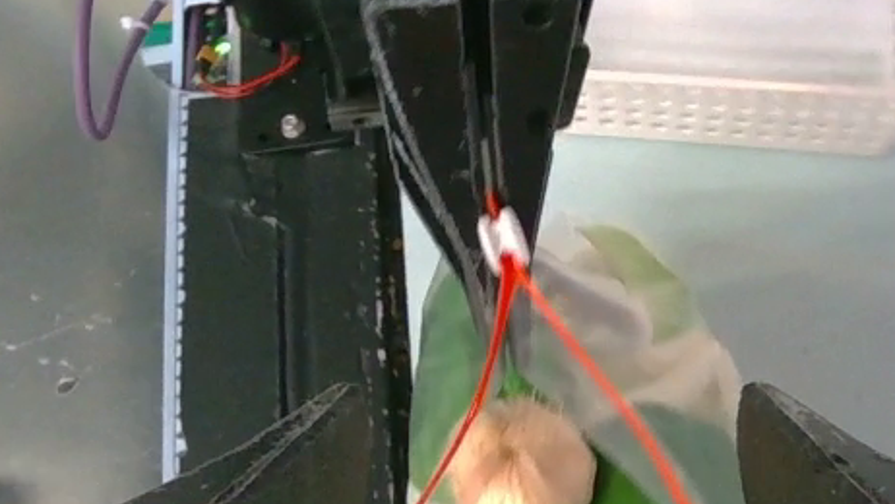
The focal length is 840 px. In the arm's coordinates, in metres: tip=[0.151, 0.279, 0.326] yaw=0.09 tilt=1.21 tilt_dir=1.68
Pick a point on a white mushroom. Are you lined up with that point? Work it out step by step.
White mushroom: pixel (522, 464)
Where the gripper would land if it went straight down: (570, 470)
Offset right in the image ≈ -0.014 m
Offset up in the image ≈ 0.001 m
Image right, in the arm's axes = (cos(yaw), sin(yaw)) = (cos(0.09), sin(0.09)) = (0.996, 0.090)
Image up, in the arm's axes = (-sin(yaw), cos(yaw)) = (-0.090, 0.996)
Move = offset right × image right + offset up × image up = -0.014 × (0.996, 0.090) + 0.001 × (-0.090, 0.996) = (-0.014, 0.000) m
Target = tip + move = (0.151, 0.279) + (-0.014, 0.000) = (0.137, 0.279) m
Distance to move = √((-0.014)² + 0.000²) = 0.014 m
Lined up (within 0.02 m)? 0.014 < 0.02, so yes
